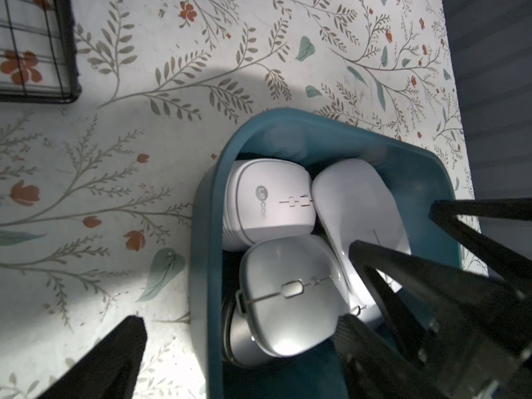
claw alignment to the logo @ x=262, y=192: Right: 1.6 centimetres and up: 2.9 centimetres
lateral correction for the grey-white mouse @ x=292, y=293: Right
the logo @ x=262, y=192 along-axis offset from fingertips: 6.3 centimetres
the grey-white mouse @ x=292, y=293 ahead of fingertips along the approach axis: 2.5 centimetres
